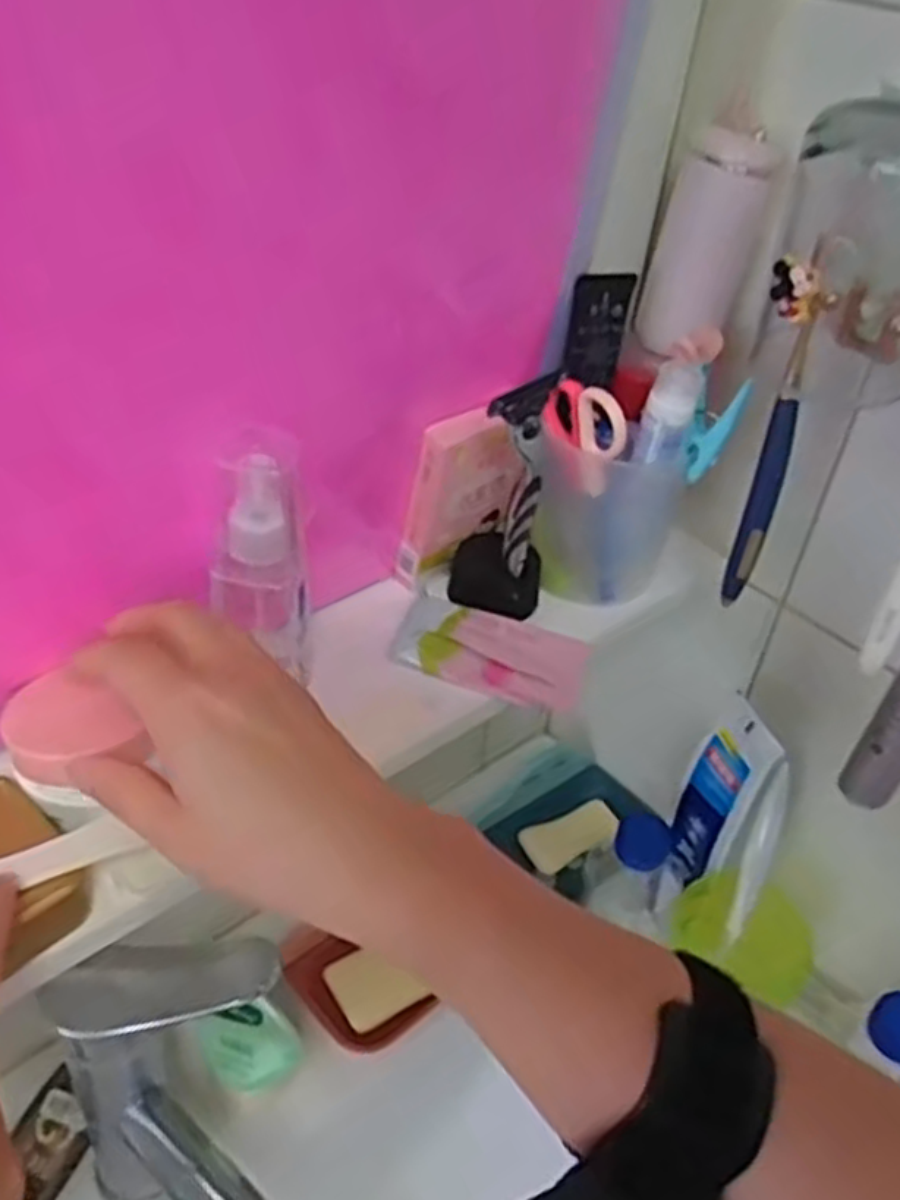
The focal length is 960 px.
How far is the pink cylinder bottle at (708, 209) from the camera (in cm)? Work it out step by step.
Opposite edges: (740, 95), (660, 357)
True size: about 13.9 cm
Size in the image = sqrt((740 - 660)^2 + (357 - 95)^2) = 274 px
Distance = focal length * true size / size in the image = 960 * 13.9 / 274 = 48.7 cm
